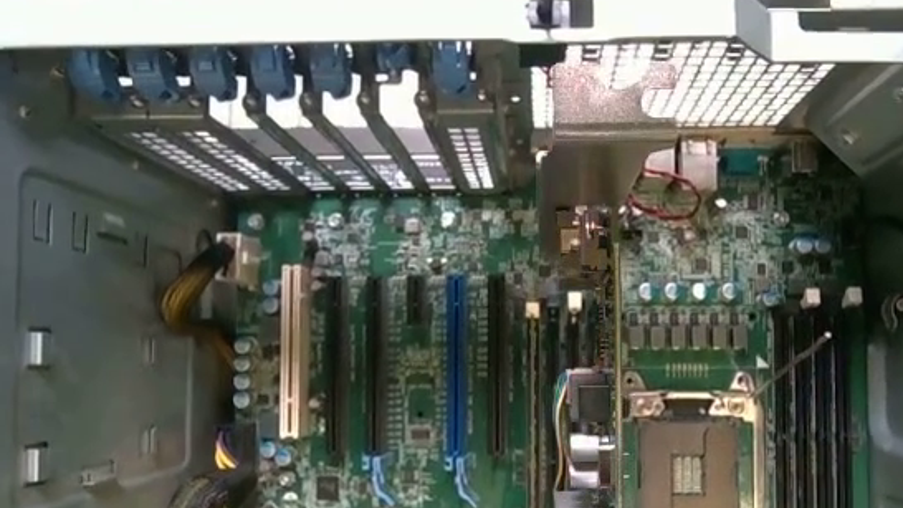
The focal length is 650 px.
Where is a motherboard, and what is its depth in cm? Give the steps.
Location: (409, 338)
Edges: (235, 409), (864, 401)
Span in the image = sqrt((864 - 235)^2 + (409 - 401)^2) = 629 px
Physical span: about 31.9 cm
Distance from the camera = focal length * physical span / span in the image = 650 * 31.9 / 629 = 33.0 cm
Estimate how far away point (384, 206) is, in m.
0.338
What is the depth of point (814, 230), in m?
0.331
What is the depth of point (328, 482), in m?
0.331
